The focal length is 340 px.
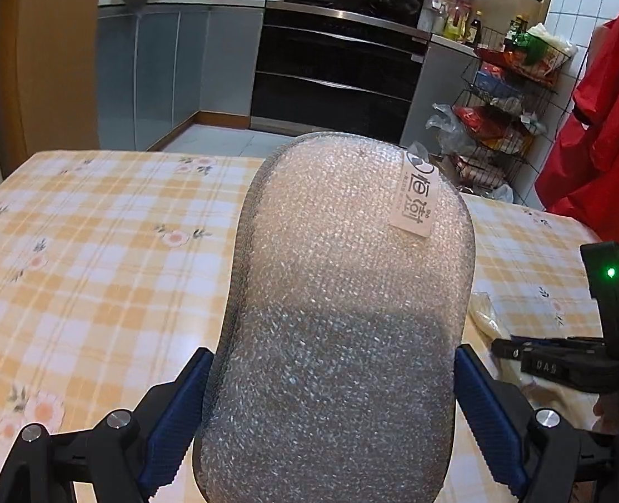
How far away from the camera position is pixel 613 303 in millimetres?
154

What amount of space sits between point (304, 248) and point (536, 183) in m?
1.063

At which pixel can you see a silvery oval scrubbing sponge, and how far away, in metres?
(345, 309), 0.103 metres

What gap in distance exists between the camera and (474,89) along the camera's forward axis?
1258 millimetres

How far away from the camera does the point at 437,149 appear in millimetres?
1542

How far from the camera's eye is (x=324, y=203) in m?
0.117

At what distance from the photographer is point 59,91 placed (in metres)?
0.618

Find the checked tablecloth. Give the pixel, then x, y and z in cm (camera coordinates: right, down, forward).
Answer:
[73,254], at (-25.4, 0.2, 30.4)

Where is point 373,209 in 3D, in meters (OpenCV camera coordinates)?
(0.023, -0.015, 0.119)

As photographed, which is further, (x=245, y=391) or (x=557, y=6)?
(x=557, y=6)

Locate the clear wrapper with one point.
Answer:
(484, 312)

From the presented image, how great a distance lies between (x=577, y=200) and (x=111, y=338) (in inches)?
35.69

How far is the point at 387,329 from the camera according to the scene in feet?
0.340

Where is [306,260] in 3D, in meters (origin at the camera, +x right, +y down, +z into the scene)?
(-0.001, 0.003, 0.108)

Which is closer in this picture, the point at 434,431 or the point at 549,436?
the point at 549,436

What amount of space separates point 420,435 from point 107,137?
1310 millimetres

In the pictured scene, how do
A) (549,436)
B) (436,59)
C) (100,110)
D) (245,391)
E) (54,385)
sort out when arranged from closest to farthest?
(549,436), (245,391), (54,385), (100,110), (436,59)

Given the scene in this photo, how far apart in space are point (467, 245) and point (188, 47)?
1811 millimetres

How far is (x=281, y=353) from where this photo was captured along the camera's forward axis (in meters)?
0.096

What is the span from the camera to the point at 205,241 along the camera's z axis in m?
0.355

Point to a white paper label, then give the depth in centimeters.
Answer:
(418,195), 12.5 centimeters

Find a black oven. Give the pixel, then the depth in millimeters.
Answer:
(340, 59), 1661 millimeters
